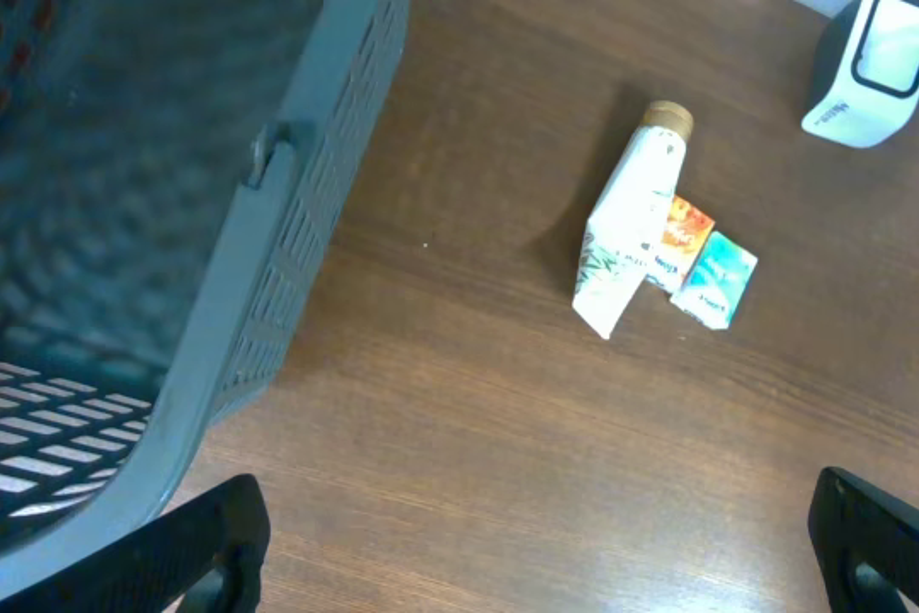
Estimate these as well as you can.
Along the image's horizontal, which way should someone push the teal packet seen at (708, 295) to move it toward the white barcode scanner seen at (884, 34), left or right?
Right.
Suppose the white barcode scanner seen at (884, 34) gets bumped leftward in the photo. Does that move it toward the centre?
Yes.
